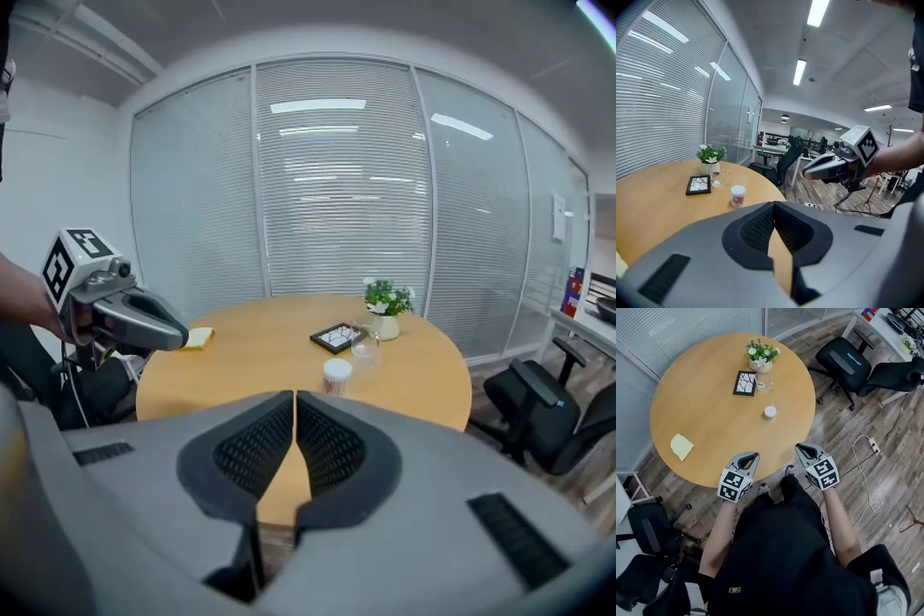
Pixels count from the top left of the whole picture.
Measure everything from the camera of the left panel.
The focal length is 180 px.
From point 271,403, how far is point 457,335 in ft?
5.713

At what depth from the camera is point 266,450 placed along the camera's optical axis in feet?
0.238

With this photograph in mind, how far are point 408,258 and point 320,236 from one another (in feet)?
1.964

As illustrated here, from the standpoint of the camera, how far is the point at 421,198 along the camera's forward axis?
37.91 inches

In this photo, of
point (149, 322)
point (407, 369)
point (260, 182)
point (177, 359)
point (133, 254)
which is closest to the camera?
point (149, 322)

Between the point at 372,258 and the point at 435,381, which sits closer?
the point at 435,381

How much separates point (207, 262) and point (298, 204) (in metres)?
0.737

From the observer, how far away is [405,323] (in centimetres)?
64.9

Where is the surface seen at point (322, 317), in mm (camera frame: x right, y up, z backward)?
(57, -37, -746)

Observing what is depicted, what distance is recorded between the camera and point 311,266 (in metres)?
1.156

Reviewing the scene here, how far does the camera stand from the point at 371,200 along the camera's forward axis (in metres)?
0.995

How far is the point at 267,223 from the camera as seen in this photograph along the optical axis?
3.507ft

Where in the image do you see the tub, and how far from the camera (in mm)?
(337, 375), 311 mm

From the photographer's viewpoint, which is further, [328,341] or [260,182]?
[260,182]

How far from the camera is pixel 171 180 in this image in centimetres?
94.8

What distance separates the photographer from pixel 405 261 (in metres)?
1.115

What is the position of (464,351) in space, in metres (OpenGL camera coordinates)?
(1.402, -0.391, -1.325)

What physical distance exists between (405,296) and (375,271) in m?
0.698
